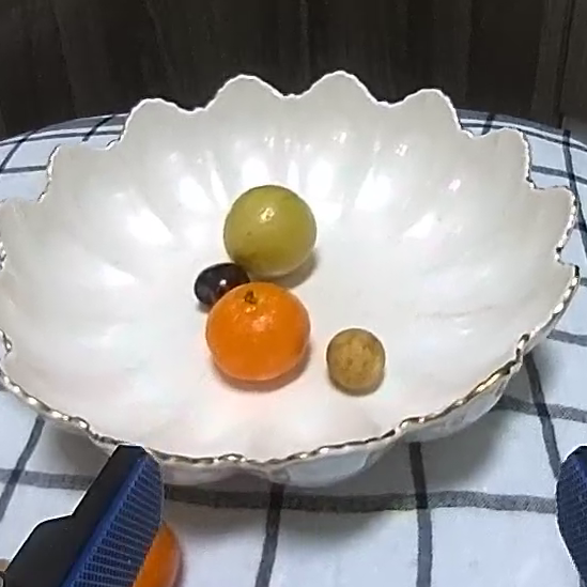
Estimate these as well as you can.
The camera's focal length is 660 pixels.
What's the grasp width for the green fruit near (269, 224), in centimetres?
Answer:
Looks like 4.5 centimetres.
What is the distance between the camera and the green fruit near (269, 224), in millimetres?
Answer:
It's roughly 322 millimetres from the lens.
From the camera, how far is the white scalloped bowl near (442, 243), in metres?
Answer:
Roughly 0.360 metres.
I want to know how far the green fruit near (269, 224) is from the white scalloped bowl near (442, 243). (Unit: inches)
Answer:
Around 3.8 inches, point to point.
